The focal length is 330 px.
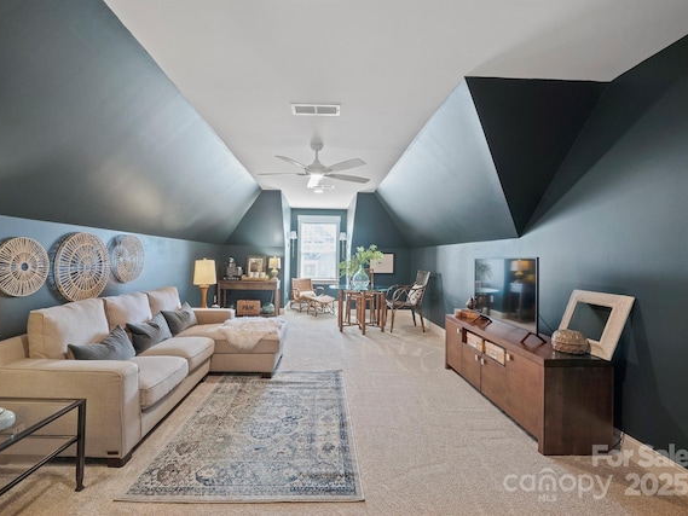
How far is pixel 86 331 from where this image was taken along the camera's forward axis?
8.45 ft

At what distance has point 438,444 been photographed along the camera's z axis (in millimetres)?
2458

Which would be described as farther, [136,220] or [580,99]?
[136,220]

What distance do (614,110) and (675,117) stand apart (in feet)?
1.86

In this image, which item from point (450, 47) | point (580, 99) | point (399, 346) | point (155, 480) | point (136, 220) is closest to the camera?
point (155, 480)

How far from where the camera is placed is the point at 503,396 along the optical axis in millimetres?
2895

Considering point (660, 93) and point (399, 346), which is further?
point (399, 346)

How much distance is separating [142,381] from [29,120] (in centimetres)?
183

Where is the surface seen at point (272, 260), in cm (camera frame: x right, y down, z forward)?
(-164, 6, 746)

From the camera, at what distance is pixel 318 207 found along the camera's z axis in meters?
8.81

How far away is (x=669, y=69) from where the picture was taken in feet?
7.34

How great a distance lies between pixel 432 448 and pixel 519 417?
796mm

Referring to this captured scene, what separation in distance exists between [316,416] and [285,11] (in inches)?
116

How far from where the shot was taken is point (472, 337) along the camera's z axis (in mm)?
3593

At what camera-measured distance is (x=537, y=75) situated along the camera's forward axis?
2.75 m

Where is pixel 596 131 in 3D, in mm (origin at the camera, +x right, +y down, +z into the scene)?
(2052, -1035, 2800)

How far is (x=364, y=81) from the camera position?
2.75m

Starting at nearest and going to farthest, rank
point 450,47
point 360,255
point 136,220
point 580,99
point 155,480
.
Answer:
point 155,480
point 450,47
point 580,99
point 136,220
point 360,255

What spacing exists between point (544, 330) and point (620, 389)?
0.86 meters

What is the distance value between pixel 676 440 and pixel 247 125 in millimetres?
4250

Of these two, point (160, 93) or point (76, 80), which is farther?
point (160, 93)

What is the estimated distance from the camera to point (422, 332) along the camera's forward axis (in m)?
6.08

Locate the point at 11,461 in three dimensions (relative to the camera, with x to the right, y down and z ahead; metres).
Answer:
(-2.00, 1.22, 1.91)
